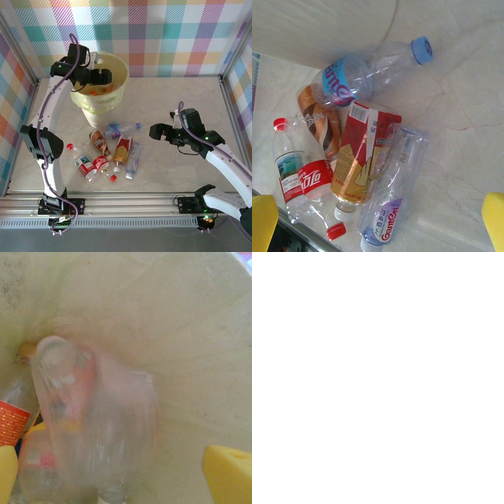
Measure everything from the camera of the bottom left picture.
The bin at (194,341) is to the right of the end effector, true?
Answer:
yes
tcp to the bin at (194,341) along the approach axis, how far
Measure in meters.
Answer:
That'd be 0.083 meters.
